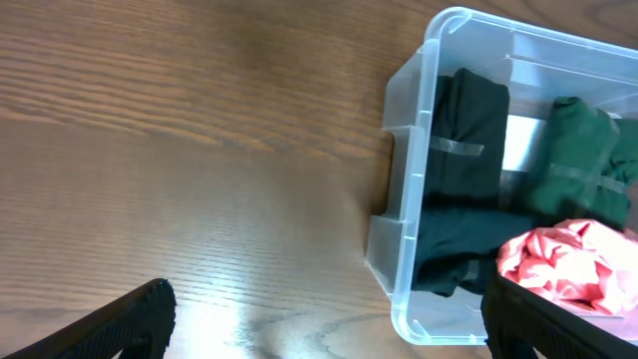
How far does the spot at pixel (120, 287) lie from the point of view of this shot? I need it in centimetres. The estimated depth of the spot at pixel (120, 287) from the camera is 34.1 cm.
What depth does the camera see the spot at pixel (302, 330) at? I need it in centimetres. The camera sees the spot at pixel (302, 330) at a depth of 38.2 cm.
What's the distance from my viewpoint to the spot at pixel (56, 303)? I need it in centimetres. Measured from the camera, the spot at pixel (56, 303) is 33.0 cm away.
